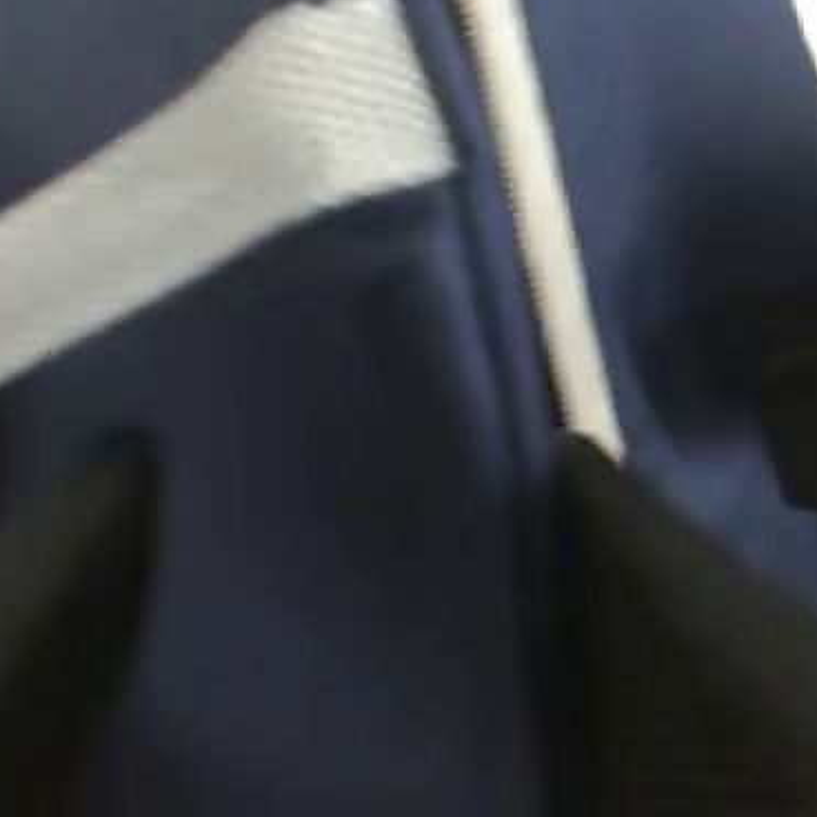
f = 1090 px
<question>What's the left-right separation from the fingertips to the bag at <338, 123>?</question>
<answer>0.002 m to the left, more or less.</answer>
